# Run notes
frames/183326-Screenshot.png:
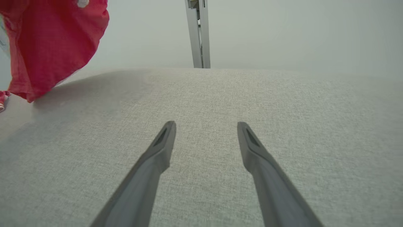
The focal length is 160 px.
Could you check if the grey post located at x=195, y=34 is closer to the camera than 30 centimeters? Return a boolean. false
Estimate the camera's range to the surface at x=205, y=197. Approximately 14.2 centimeters.
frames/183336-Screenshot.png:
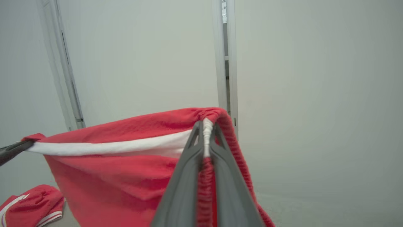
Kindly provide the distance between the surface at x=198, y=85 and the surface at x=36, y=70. Around 97.3 centimeters.
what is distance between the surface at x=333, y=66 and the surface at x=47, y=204 Estimated: 89.0 centimeters.
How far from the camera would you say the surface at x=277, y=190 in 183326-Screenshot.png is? Close to 6.2 centimeters.
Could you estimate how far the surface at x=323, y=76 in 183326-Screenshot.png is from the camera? Looks like 30.7 centimeters.
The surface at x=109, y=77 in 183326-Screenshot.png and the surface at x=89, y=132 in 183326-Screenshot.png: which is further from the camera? I'd go with the surface at x=109, y=77 in 183326-Screenshot.png.
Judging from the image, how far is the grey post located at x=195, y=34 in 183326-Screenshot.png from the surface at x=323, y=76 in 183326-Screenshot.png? Close to 46.4 centimeters.
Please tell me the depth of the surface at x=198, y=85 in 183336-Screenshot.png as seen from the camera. Around 69.1 centimeters.
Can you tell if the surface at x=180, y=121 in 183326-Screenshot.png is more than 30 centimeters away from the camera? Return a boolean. false
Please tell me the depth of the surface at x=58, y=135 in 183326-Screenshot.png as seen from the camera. The depth is 22.2 centimeters.
